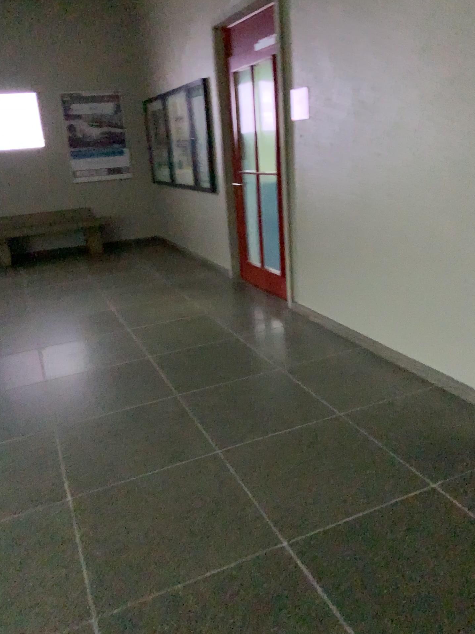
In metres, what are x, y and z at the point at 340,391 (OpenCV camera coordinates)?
(0.59, 0.42, 3.01)

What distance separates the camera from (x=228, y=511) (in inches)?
83.2

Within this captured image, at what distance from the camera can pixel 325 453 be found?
2435 mm

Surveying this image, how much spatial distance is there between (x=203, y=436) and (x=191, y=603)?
1012 mm

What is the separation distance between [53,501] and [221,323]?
86.5 inches

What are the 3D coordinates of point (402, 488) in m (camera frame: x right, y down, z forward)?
(0.67, 0.70, 2.15)

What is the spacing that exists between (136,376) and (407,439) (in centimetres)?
174

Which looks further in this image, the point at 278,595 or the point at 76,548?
the point at 76,548

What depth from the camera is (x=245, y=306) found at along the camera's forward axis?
4.63 meters

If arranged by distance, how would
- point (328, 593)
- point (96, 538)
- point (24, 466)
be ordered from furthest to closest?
point (24, 466)
point (96, 538)
point (328, 593)

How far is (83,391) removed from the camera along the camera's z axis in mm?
3246

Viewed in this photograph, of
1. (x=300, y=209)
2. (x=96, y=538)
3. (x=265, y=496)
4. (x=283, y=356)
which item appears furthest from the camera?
(x=300, y=209)

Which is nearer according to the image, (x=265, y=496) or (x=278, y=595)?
(x=278, y=595)

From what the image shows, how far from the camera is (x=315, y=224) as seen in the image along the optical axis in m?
3.89

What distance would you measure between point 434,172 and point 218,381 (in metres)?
1.70

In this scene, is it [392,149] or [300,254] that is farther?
[300,254]

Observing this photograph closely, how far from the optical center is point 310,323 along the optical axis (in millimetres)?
4063

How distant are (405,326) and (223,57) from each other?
10.7ft

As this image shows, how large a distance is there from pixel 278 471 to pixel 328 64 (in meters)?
2.56

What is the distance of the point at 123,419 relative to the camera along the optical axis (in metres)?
2.89

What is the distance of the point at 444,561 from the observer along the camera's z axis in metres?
1.79

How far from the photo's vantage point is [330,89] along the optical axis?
3394mm

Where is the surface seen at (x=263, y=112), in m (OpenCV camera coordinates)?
(0.22, -1.73, 4.43)
